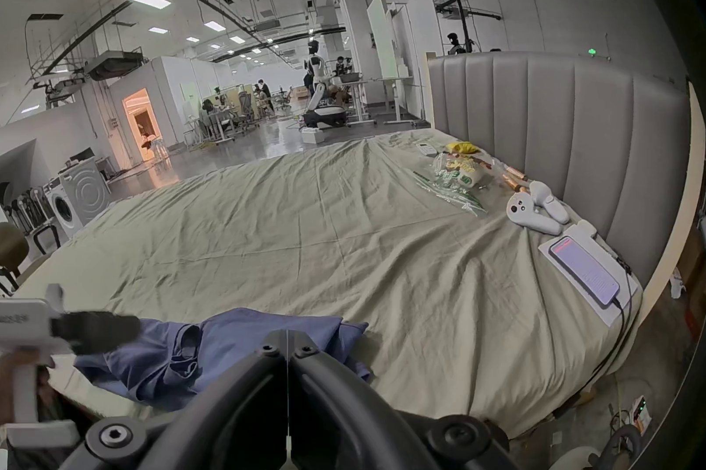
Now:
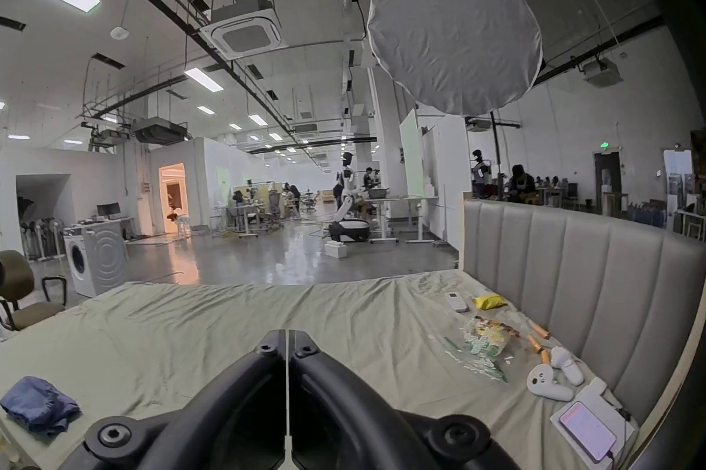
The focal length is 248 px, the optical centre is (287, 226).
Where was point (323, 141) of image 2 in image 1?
[289, 36]
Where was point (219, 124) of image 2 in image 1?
[175, 41]
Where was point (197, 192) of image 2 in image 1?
[166, 113]
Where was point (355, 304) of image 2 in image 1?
[325, 161]
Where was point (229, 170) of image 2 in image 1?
[194, 84]
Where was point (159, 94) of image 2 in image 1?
[105, 28]
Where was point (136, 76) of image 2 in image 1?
[76, 19]
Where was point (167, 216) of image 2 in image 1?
[141, 146]
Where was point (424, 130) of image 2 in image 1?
[393, 12]
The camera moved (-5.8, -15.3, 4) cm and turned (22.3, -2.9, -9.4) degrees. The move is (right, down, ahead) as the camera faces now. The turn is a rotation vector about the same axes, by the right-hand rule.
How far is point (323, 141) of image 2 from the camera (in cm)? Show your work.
Match in image 1: (289, 36)
Lens distortion: too large to triangulate
Depth by eye ≈ 758.9 cm
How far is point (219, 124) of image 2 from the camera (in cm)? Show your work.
Match in image 1: (175, 41)
Lens distortion: too large to triangulate
Depth by eye ≈ 783.9 cm
